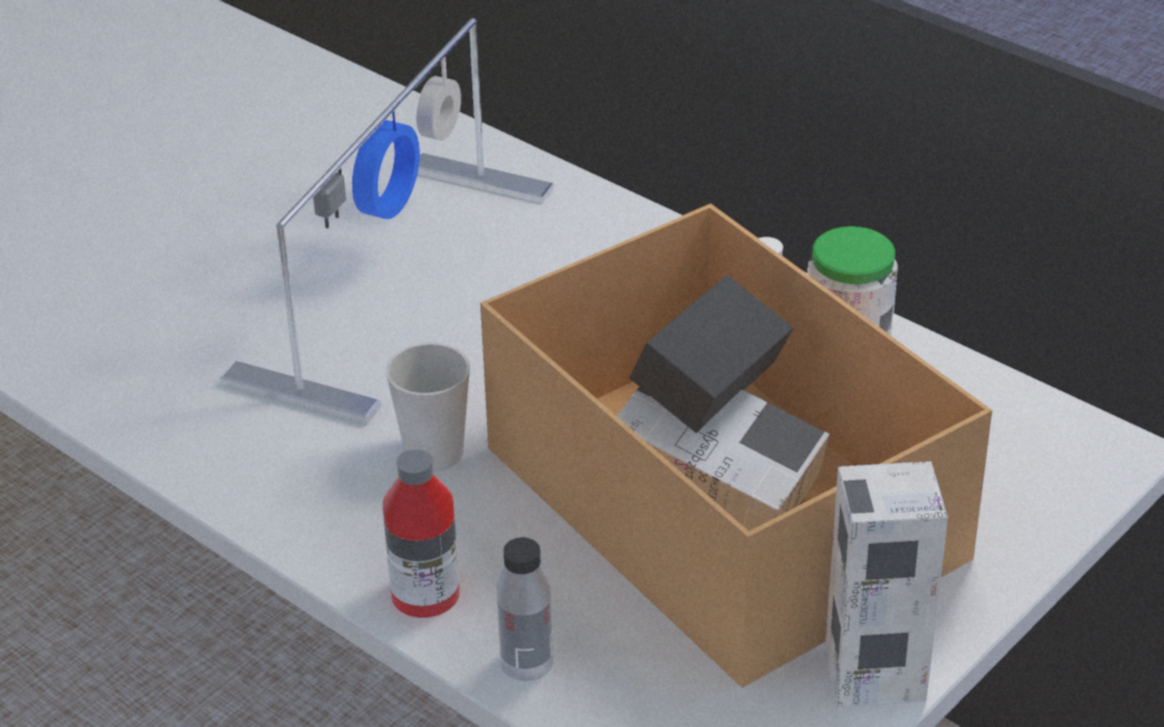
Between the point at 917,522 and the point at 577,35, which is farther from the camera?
the point at 577,35

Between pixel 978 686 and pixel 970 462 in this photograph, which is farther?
pixel 978 686

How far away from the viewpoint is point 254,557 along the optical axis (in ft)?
6.467

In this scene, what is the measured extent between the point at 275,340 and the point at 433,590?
432mm

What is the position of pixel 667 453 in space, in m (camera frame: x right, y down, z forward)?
(0.075, 0.078, 1.928)

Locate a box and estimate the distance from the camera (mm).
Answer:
(710,353), 1934 mm

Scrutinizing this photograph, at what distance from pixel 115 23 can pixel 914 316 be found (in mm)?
1034

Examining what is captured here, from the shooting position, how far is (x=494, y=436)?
2.060 metres

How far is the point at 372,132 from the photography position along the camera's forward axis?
2143 millimetres

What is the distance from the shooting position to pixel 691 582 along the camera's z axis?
184.0cm

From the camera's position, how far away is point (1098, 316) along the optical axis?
7.841 ft

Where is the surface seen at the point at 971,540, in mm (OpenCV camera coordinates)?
(339, 154, 1933)

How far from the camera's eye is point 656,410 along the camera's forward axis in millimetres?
1955

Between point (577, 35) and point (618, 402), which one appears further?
point (577, 35)

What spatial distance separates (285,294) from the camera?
2065 mm

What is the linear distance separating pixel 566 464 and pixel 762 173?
778 millimetres

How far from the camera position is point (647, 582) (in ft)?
6.260

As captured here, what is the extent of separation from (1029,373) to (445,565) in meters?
0.889
